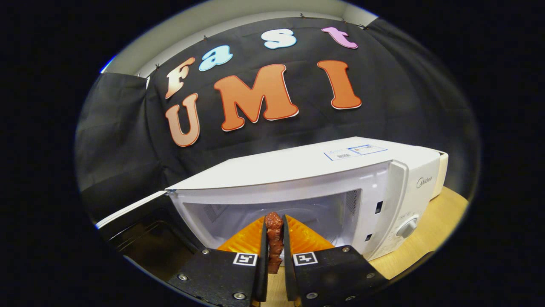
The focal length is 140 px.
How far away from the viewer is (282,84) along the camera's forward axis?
522mm

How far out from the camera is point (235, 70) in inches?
20.99

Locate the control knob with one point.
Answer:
(406,227)

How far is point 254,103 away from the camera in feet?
1.828

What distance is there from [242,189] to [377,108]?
70.6cm

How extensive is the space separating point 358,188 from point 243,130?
0.549 m

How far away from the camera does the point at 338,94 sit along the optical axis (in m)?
0.497

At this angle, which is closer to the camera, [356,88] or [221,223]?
[221,223]

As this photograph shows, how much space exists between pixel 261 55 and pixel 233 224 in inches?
32.13

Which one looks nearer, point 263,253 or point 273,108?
point 263,253

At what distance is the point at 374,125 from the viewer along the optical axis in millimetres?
498

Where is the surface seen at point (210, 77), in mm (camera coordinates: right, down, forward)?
(-345, -488, 556)

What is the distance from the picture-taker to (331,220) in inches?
11.79

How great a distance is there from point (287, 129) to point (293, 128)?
1.03 inches

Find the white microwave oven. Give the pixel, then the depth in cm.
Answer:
(324,170), 13.8 cm

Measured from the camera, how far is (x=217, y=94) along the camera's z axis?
572 mm

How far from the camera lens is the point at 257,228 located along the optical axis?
11.0cm

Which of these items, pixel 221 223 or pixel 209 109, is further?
pixel 209 109

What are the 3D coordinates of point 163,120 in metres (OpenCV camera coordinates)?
(-0.734, -0.274, 0.647)
